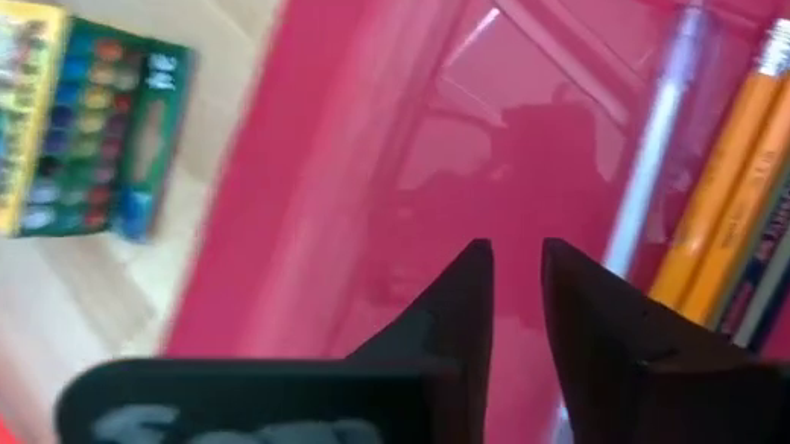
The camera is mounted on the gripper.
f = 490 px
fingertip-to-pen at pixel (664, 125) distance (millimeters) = 53
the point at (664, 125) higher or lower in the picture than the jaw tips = higher
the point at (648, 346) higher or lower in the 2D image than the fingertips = lower
